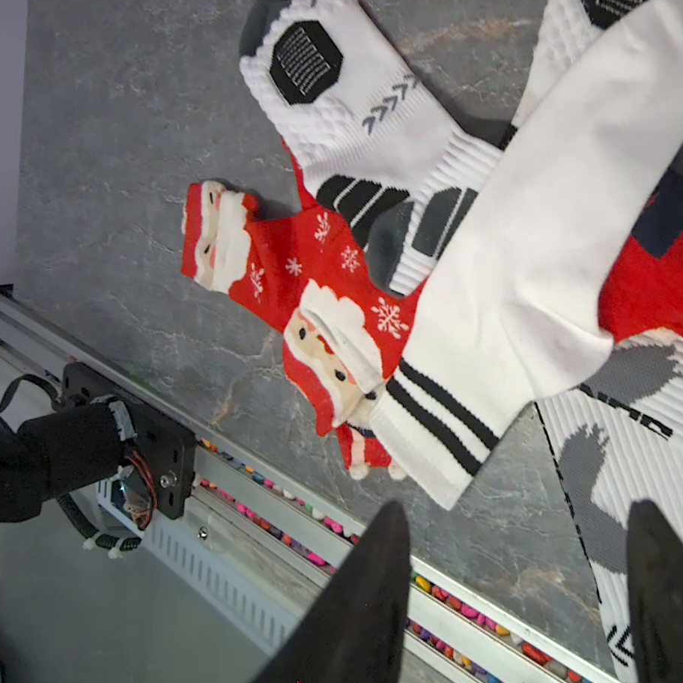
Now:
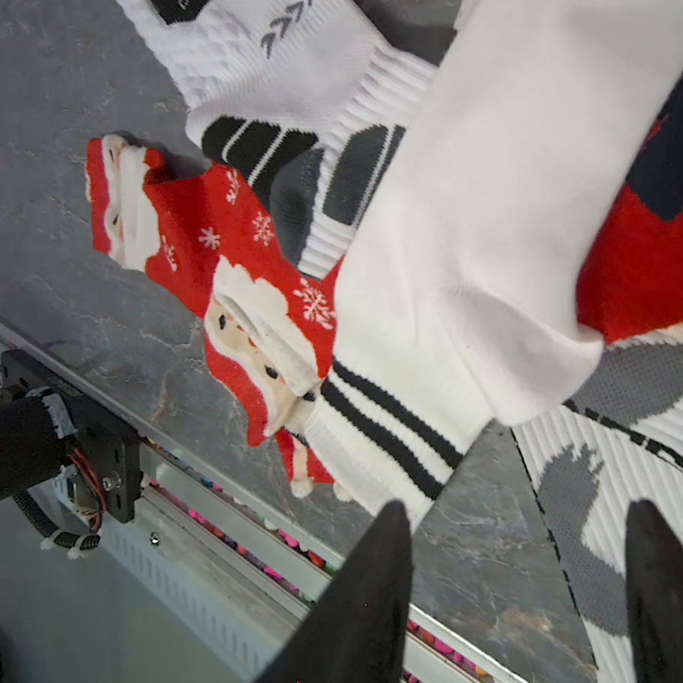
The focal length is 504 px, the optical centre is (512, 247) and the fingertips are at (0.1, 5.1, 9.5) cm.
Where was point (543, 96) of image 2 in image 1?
[579, 177]
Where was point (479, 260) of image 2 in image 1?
[530, 282]
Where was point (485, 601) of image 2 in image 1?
[509, 563]
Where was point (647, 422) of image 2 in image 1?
[641, 401]
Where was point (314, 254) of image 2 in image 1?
[403, 277]
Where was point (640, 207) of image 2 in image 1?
[640, 249]
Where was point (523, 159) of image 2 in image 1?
[564, 216]
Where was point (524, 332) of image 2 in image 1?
[559, 332]
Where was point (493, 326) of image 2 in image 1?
[537, 328]
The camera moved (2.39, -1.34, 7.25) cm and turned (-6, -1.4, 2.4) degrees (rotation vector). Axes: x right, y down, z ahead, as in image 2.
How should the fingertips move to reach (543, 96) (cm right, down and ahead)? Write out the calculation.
Same point in image 1: (579, 177)
Lens distortion: small
Without the rotation = (579, 177) rotated by (6, 1.4, -2.4) degrees = (589, 119)
Shift in x = 589 - 543 = 46 px
Pixels from centre = 589 - 512 = 77 px
Depth = (focal length × move right - pixels from centre × move ahead) / shift = (504 × 2.39 - 77 × 7.25) / 46 = (1204.56 - 558.25) / 46 = 646.31 / 46 = 14.1 cm
Right of the camera ≈ 0.8 cm
Down from the camera ≈ -3.9 cm
From the fingertips = (right, down, depth) - fingertips = (0.8, -3.9, 14.1) - (0.1, 5.1, 9.5) = (0.7, -9.0, 4.6) cm
If I closed now, would that point be between the fingertips? no
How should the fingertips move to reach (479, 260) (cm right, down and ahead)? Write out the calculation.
Same point in image 1: (530, 282)
Lens distortion: small
Without the rotation = (530, 282) rotated by (6, 1.4, -2.4) degrees = (543, 228)
Shift in x = 543 - 479 = 64 px
Pixels from centre = 543 - 512 = 31 px
Depth = (focal length × move right - pixels from centre × move ahead) / shift = (504 × 2.39 - 31 × 7.25) / 64 = (1204.56 - 224.75) / 64 = 979.81 / 64 = 15.3 cm
Right of the camera = (x - centre x) × depth / focal length = (479 - 512) × 15.3 / 504 = -1.0 cm
Down from the camera = (y - centre y) × depth / focal length = (260 - 247) × 15.3 / 504 = 0.4 cm
From the fingertips = (right, down, depth) - fingertips = (-1.0, 0.4, 15.3) - (0.1, 5.1, 9.5) = (-1.1, -4.7, 5.8) cm
If I closed now, would that point be between the fingertips? no
